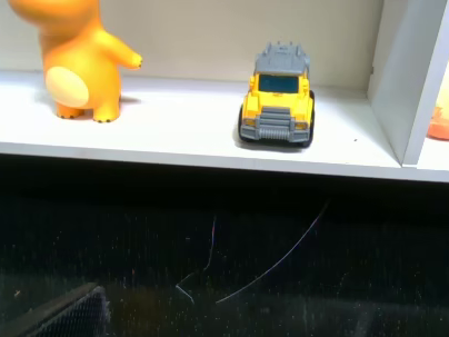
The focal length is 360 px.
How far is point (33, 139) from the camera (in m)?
0.312
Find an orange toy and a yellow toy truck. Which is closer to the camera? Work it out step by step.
Orange toy: pixel (83, 51), depth ≈ 31.0 cm
Yellow toy truck: pixel (277, 116), depth ≈ 28.2 cm
Depths: 28.2 < 31.0
Answer: yellow toy truck
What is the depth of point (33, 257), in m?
0.321
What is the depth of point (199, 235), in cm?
35.5
